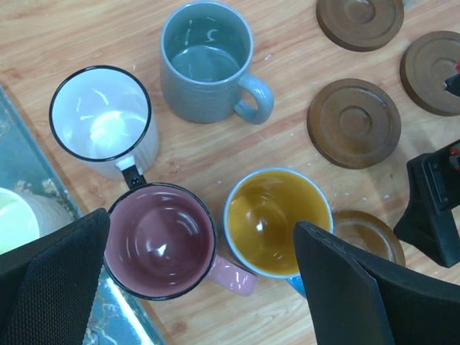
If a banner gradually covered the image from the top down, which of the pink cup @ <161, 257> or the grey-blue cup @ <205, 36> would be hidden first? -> the grey-blue cup
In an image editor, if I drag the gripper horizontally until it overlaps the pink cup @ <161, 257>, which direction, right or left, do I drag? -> left
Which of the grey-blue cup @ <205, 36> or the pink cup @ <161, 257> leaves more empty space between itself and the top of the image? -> the pink cup
